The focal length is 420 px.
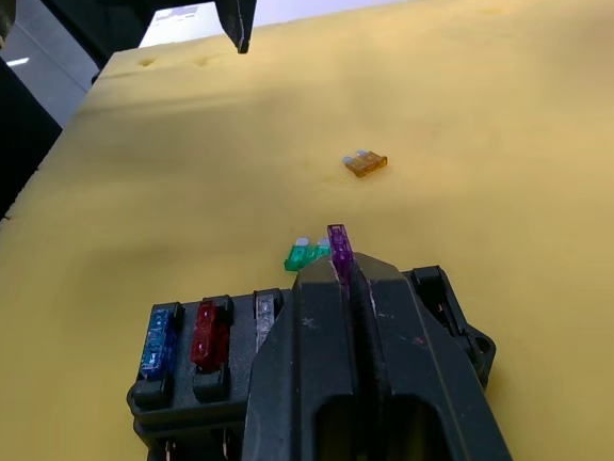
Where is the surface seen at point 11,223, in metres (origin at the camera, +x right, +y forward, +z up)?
(-0.155, 0.217, 0.004)

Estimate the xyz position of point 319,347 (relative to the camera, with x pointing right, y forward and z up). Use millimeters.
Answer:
(2, 63, -18)

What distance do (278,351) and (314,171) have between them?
0.160 m

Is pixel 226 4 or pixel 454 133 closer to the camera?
pixel 226 4

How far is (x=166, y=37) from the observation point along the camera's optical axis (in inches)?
17.14

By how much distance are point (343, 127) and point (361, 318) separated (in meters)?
0.192

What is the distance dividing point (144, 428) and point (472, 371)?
87 mm

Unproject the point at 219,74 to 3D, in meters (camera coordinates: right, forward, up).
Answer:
(-0.070, 0.333, 0.125)

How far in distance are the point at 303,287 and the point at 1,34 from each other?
0.392 ft

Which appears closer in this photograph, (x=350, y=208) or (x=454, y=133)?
(x=350, y=208)

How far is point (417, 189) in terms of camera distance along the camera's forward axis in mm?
199

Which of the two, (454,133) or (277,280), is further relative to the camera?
(454,133)

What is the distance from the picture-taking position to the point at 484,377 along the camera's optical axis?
4.68 inches

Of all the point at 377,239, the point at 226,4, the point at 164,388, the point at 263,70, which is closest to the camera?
the point at 164,388

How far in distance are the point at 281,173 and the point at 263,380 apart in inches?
6.50

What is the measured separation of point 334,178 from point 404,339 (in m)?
0.153

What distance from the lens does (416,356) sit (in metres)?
0.062

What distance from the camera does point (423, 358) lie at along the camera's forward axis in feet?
0.204

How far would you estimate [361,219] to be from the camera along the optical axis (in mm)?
187

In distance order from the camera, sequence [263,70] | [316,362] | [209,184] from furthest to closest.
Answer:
[263,70]
[209,184]
[316,362]

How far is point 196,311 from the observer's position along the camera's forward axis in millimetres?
127

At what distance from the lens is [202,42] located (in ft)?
1.307

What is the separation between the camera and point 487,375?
0.122m
